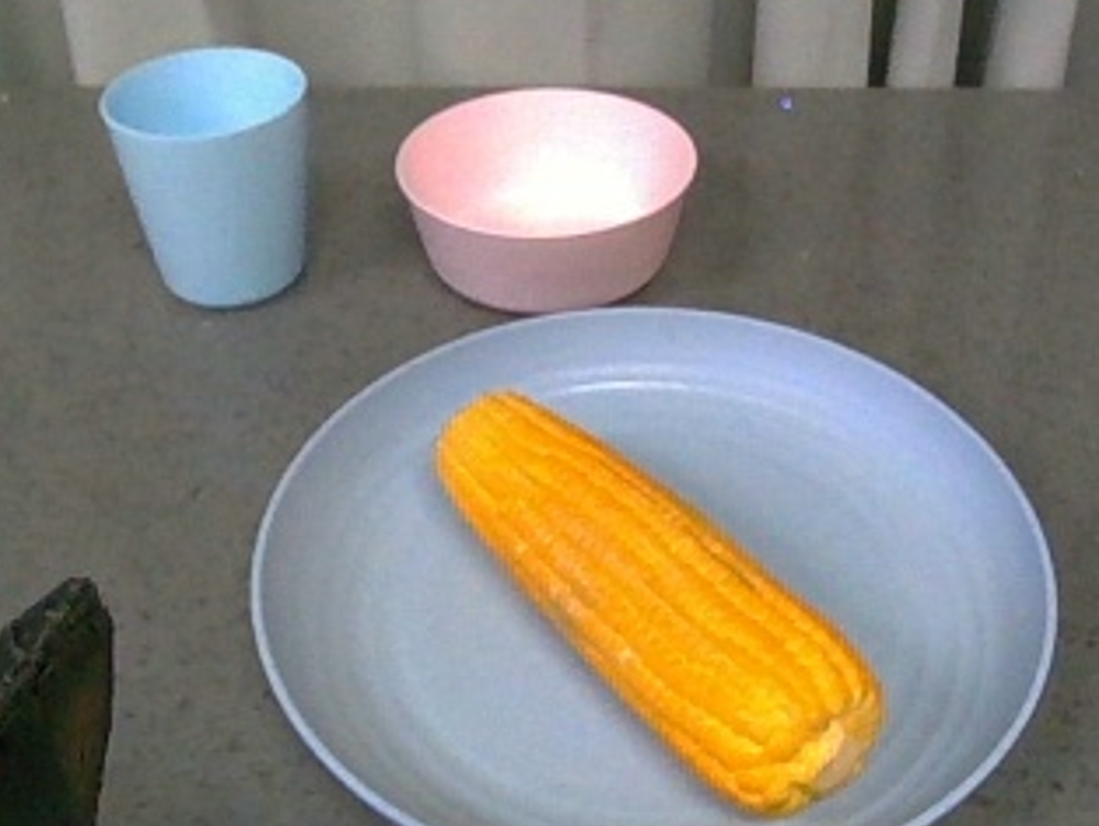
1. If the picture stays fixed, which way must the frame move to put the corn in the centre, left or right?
right
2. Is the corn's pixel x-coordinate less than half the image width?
no
